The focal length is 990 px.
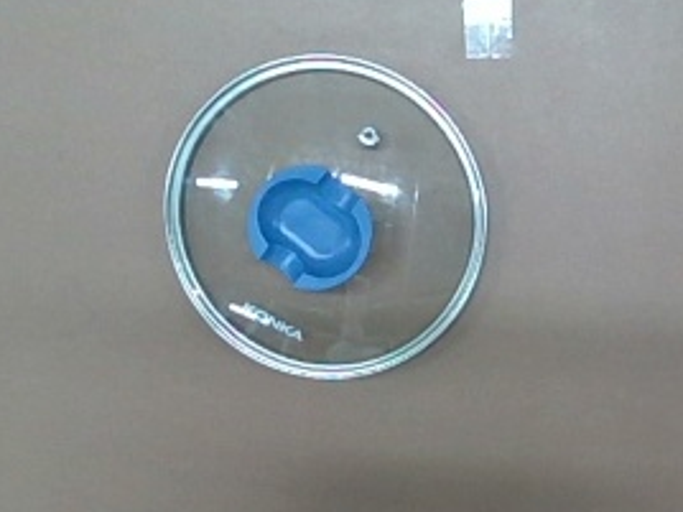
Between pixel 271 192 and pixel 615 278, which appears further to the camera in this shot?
pixel 615 278

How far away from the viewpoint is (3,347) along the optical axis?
1.903ft

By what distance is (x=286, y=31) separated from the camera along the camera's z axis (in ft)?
1.769

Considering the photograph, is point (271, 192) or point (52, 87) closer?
point (271, 192)

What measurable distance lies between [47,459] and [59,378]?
0.050 m

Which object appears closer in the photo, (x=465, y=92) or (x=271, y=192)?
(x=271, y=192)

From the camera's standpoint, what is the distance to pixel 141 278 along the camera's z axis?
0.565m

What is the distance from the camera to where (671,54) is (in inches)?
20.19

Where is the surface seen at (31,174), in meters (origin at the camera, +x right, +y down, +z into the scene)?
(-0.165, -0.042, 0.566)

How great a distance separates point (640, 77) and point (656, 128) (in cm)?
2.7

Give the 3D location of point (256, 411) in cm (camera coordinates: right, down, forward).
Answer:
(-4.8, 8.9, 56.5)

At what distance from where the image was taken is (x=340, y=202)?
1.618 ft

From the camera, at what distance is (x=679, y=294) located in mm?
525

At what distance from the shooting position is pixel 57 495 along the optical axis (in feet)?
1.924

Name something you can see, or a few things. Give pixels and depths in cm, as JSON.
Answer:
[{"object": "blue knob", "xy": [327, 215], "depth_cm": 49.2}]

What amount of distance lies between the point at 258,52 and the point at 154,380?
0.189m

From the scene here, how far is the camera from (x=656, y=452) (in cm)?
53.6

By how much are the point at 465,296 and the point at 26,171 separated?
24.6 centimetres
